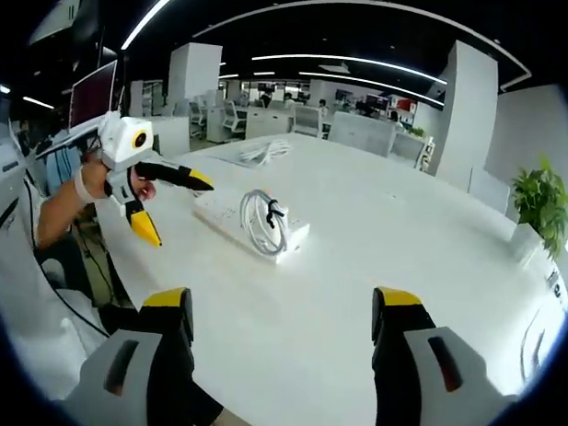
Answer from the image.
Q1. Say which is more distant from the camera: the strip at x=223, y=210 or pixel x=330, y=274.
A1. That's the strip at x=223, y=210.

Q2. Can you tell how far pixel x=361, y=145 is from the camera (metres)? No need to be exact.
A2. Estimated at 1.22 m.

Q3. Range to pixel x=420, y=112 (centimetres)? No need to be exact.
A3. 361 cm, roughly.

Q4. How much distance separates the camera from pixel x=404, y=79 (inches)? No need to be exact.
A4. About 131 in.

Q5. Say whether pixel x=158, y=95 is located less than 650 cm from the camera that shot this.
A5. yes

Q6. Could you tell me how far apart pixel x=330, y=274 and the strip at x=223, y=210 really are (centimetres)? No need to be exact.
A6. My estimate is 20 cm.

